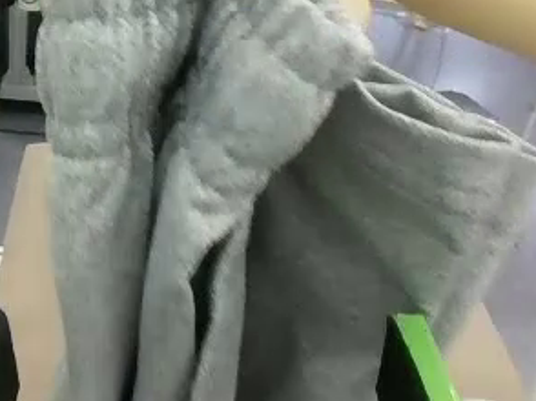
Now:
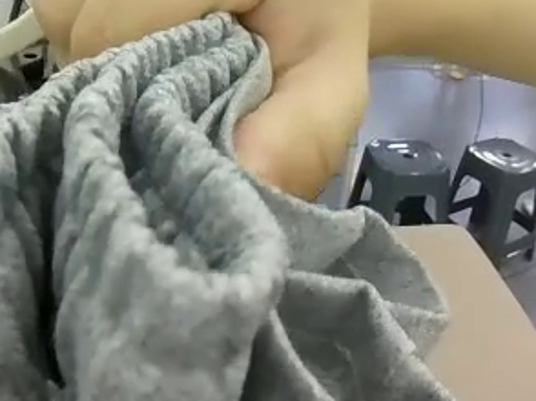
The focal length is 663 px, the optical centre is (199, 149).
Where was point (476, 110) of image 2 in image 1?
[434, 62]
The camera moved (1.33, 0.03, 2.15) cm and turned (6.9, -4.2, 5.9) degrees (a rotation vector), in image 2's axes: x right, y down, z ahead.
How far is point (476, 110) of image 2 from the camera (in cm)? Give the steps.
Same point in image 1: (434, 62)
Lens distortion: too large to triangulate
Estimated depth: about 365.7 cm
